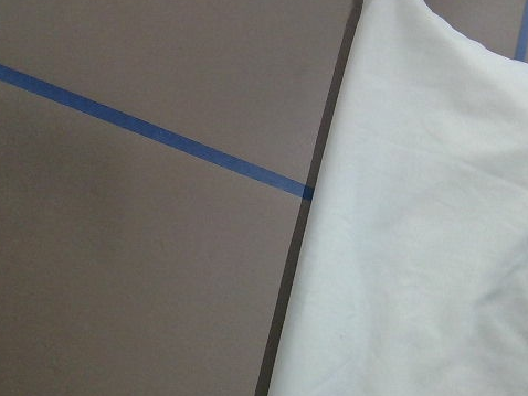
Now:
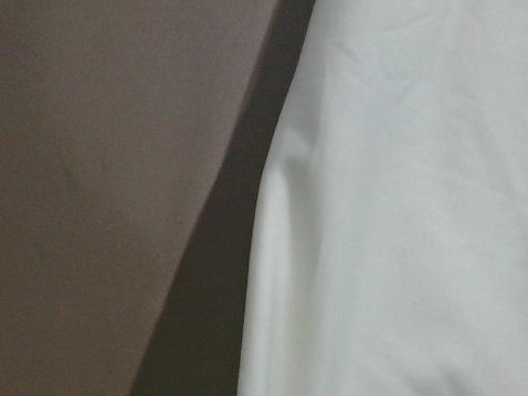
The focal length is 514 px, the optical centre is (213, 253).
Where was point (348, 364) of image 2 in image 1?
out of view
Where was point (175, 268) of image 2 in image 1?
out of view
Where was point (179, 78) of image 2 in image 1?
out of view
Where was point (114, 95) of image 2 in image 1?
out of view
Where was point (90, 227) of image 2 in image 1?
out of view
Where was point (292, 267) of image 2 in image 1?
out of view
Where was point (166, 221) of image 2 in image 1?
out of view
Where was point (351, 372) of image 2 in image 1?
out of view
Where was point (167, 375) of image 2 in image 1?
out of view
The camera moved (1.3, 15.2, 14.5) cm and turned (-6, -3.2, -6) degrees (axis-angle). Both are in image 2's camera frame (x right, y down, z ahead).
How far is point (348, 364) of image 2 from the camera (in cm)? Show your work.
In image 1: out of view, so can't triangulate
Estimated depth ≈ 19.2 cm
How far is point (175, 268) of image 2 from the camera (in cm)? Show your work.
In image 1: out of view, so can't triangulate
Estimated depth ≈ 19.4 cm
